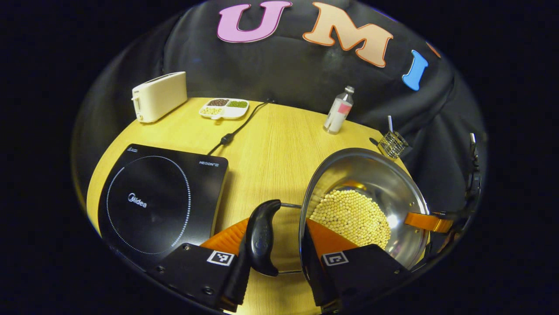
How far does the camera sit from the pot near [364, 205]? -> Roughly 199 mm
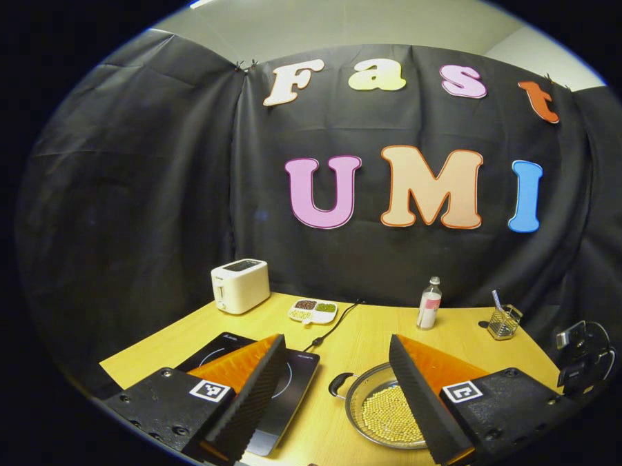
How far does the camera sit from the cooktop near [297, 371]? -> Roughly 360 mm
